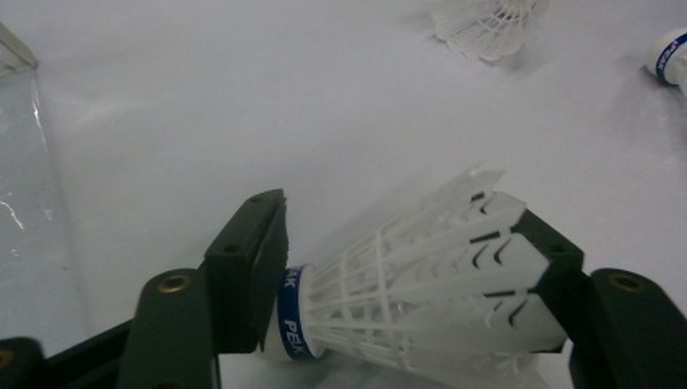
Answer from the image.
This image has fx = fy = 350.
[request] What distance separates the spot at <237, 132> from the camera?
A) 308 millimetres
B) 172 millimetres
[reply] B
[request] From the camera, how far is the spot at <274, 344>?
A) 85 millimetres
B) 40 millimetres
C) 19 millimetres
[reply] A
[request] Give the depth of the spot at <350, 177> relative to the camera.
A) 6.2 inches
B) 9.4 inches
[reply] A
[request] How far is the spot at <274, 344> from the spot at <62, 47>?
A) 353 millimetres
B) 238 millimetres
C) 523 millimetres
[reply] B
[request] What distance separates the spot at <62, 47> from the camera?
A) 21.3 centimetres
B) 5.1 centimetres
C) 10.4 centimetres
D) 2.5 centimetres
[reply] A
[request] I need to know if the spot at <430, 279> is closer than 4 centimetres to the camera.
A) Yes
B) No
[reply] B
